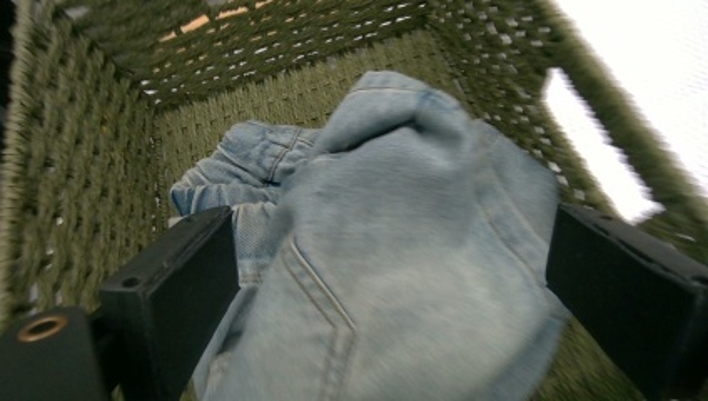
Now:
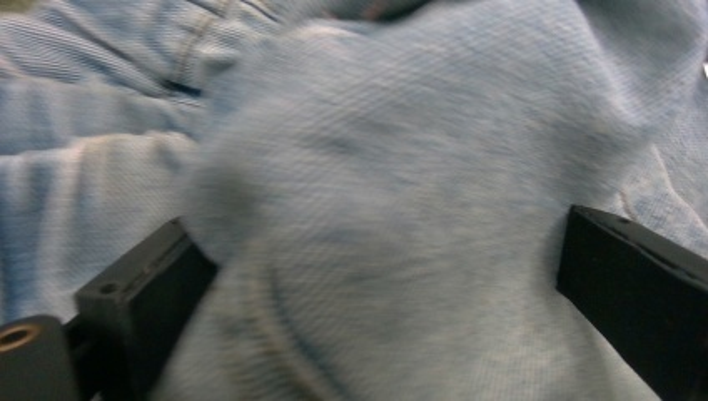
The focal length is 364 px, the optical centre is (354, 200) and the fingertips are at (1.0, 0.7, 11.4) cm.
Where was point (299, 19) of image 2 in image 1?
[316, 154]
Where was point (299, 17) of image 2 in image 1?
[316, 152]
